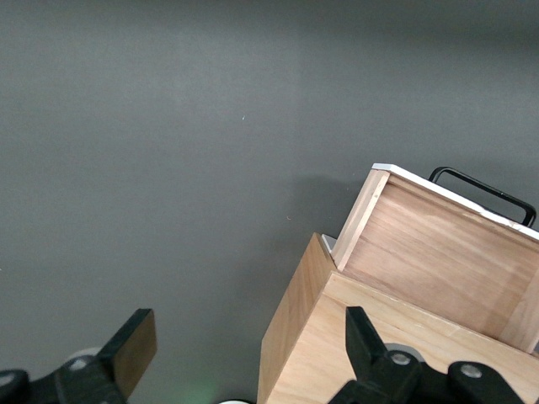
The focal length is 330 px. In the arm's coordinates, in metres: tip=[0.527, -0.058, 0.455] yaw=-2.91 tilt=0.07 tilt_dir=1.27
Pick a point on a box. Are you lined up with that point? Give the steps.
Box: at (338, 354)
Going straight down, the gripper lands at: (275, 201)
Error right in the picture ≈ 0.088 m
Error up in the picture ≈ -0.184 m
Picture right, in the arm's axes = (cos(yaw), sin(yaw)) = (cos(-2.91), sin(-2.91)) = (-0.973, -0.230)
Picture up, in the arm's axes = (-sin(yaw), cos(yaw)) = (0.230, -0.973)
Move = error right × picture right + error up × picture up = 0.088 × (-0.973, -0.230) + (-0.184) × (0.230, -0.973) = (-0.128, 0.159) m
New position = tip + move = (0.527, -0.058) + (-0.128, 0.159) = (0.399, 0.101) m
Length of the move = √((-0.128)² + 0.159²) = 0.204 m
Lined up (within 0.02 m)? 0.204 ≥ 0.02, so no
